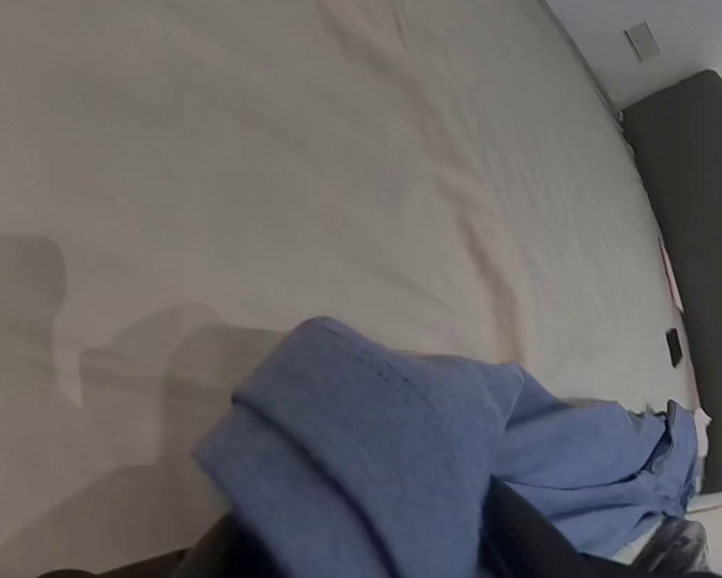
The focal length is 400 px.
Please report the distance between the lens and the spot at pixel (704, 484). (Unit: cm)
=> around 76.3 centimeters
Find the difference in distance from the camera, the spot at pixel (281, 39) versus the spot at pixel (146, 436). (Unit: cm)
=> around 7.7 centimeters
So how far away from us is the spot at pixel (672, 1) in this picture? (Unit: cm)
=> around 86.8 centimeters
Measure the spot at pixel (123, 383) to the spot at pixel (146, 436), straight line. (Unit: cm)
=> around 1.6 centimeters
